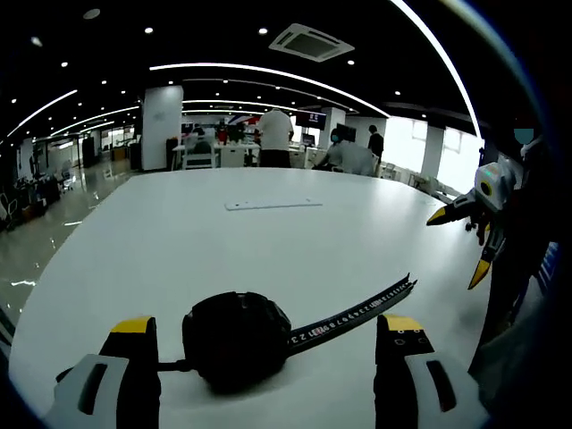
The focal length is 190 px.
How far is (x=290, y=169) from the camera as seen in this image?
1.024 m

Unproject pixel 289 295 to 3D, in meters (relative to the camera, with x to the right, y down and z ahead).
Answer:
(0.016, 0.088, 0.235)

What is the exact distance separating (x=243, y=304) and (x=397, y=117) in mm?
7095

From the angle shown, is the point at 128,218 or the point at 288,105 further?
the point at 288,105

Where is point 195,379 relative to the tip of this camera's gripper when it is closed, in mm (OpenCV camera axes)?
(-79, 82, 6)

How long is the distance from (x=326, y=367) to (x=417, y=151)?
6.344 meters

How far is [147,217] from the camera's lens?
1.258 ft

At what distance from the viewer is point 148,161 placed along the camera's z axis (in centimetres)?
420.5

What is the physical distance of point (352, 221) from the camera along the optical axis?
0.467m

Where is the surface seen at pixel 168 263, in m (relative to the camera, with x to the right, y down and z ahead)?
(-0.170, 0.056, 0.260)

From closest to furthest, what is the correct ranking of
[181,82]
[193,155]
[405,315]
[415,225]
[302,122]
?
[405,315], [415,225], [193,155], [181,82], [302,122]

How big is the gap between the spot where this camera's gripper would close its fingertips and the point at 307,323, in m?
0.101

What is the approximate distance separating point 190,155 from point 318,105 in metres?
5.568

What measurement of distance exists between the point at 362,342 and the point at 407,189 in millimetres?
1247

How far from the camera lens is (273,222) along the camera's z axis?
0.417 m

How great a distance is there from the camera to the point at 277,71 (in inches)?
133.06

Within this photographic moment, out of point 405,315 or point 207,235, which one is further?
point 207,235

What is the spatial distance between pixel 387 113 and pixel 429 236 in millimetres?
6479

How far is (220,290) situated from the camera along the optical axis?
230 millimetres

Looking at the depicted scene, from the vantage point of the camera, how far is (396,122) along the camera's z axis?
15.495ft

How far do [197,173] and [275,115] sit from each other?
206.7 centimetres

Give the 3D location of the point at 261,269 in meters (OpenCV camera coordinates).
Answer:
(-0.023, 0.062, 0.276)

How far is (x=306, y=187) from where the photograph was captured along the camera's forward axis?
713 millimetres

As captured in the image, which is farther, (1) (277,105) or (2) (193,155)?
(1) (277,105)

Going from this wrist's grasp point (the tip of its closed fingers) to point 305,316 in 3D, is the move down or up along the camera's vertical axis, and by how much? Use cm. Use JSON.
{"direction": "down", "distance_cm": 4.7}

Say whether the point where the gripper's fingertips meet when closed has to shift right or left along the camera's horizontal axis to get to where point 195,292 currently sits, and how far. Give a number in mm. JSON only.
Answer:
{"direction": "left", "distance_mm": 109}

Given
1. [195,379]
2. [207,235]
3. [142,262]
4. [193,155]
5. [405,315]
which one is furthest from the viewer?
[193,155]
